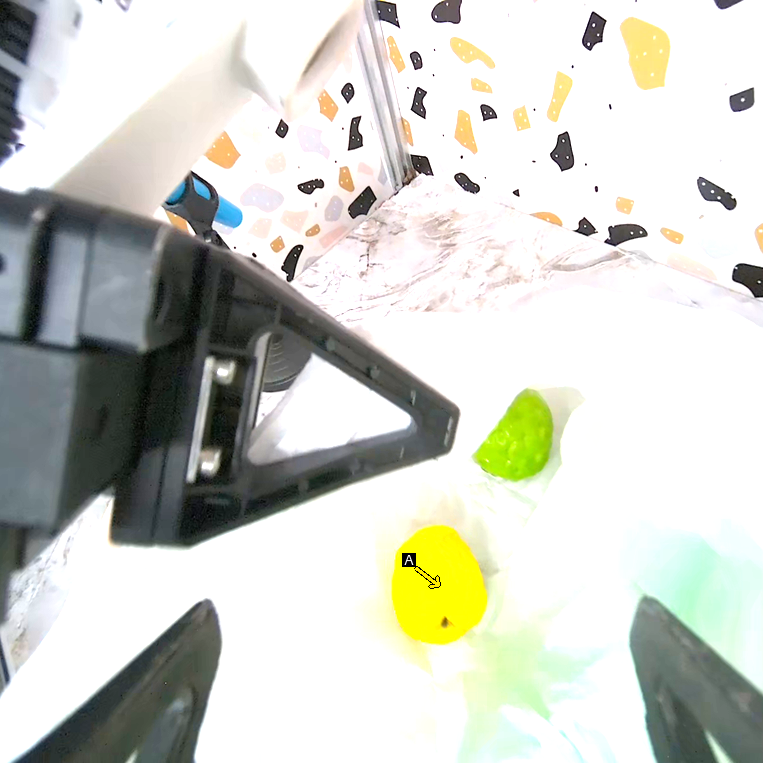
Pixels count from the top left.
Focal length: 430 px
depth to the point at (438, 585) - 0.29 meters
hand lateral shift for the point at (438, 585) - 0.01 meters right
